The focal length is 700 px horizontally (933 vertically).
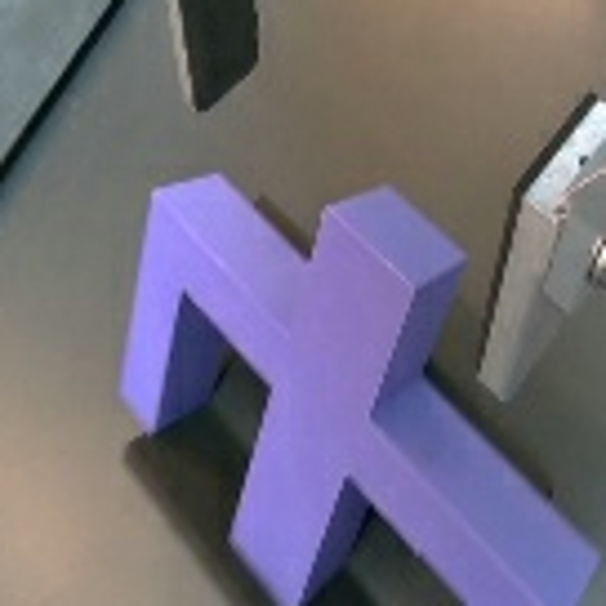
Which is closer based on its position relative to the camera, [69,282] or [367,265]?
[367,265]

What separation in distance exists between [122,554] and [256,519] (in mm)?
83

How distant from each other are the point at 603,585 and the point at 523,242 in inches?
6.16

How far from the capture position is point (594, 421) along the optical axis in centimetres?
24.1

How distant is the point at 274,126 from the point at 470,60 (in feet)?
0.281

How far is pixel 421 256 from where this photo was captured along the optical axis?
0.184m

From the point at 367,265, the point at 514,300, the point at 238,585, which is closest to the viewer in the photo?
the point at 514,300

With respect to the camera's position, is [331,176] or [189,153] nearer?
[331,176]

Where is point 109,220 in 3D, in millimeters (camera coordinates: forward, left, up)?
(321, 89, 28)

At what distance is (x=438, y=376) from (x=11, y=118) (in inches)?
8.79

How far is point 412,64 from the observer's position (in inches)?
11.66

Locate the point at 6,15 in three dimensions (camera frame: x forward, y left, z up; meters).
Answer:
(0.330, 0.138, 0.101)

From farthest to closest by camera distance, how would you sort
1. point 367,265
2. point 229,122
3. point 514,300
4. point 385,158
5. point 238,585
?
point 229,122 → point 385,158 → point 238,585 → point 367,265 → point 514,300

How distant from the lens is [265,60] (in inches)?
12.53

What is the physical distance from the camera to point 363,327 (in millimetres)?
184

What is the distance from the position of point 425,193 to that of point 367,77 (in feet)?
0.161

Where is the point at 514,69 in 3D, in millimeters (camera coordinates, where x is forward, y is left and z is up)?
(282, -86, 71)

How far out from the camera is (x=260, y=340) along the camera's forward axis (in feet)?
0.687

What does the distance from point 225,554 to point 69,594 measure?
9.1cm

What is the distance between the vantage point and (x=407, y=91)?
0.963 ft

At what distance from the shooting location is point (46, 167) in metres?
0.339

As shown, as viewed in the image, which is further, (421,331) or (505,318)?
(421,331)

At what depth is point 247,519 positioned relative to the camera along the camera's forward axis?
0.230 metres
